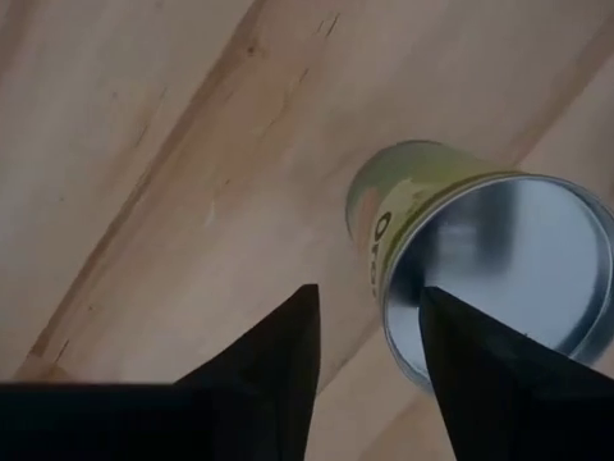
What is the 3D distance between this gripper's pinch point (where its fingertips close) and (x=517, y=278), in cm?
4.1

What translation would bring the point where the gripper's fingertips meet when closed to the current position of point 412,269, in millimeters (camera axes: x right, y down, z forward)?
(10, -9, 2)

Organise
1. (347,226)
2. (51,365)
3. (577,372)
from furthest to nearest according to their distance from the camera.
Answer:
(51,365) > (347,226) > (577,372)

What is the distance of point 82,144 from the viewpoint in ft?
0.628

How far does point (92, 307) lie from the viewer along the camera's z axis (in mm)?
216

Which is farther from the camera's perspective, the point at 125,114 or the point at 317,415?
the point at 317,415

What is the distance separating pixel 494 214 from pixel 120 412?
0.098 metres

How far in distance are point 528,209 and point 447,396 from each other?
0.054 meters

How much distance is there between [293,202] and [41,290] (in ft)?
0.433

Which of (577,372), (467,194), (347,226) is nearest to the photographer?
(577,372)

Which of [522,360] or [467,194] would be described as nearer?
[522,360]

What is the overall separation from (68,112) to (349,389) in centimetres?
19.8

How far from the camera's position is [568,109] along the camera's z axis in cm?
19.0

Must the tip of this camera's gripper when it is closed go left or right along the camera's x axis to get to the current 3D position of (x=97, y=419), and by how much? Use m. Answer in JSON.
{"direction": "left", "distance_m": 0.036}

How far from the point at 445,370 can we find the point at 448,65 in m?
0.148

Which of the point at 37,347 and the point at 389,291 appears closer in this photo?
the point at 389,291

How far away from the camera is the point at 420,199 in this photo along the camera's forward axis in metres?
0.114

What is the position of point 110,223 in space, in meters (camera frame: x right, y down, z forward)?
(-0.093, -0.003, 0.203)

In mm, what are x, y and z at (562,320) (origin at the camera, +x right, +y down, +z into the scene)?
(74, 26, 114)

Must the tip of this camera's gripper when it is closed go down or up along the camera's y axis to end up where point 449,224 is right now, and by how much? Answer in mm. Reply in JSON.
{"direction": "up", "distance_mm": 22}

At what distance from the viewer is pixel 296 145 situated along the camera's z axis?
0.193 meters

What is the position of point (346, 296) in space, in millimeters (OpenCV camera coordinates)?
(21, 35, 217)

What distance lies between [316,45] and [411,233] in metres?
0.113

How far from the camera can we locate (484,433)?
6.8 cm

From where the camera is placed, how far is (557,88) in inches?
7.36

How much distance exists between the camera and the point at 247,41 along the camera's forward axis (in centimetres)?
18.0

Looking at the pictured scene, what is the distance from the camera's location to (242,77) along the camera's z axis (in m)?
0.184
